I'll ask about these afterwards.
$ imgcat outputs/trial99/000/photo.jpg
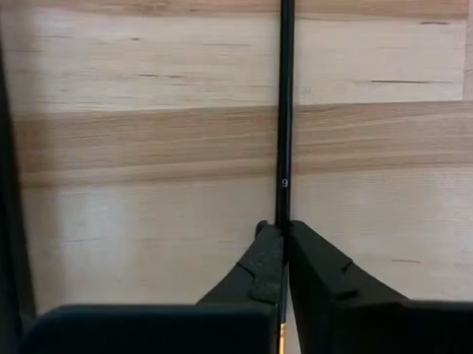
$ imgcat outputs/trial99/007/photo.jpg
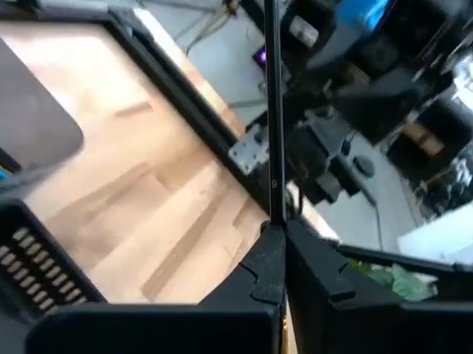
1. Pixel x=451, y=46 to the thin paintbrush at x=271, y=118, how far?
~22.3 centimetres
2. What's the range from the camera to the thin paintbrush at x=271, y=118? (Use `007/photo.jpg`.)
~10.6 centimetres
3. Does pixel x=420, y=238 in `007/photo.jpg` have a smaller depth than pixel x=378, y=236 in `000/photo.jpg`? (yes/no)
No
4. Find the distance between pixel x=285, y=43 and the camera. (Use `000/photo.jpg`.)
~10.3 centimetres
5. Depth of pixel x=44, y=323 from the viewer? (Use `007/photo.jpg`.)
~3.7 centimetres
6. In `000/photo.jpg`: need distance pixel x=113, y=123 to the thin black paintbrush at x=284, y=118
~5.9 centimetres
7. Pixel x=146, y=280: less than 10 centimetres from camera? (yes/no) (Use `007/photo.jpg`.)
No
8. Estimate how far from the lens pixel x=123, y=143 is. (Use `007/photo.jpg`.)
~40.6 centimetres
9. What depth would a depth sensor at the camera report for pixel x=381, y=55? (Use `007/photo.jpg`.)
~25.6 centimetres
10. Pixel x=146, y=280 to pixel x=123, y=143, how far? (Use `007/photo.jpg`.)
~17.6 centimetres
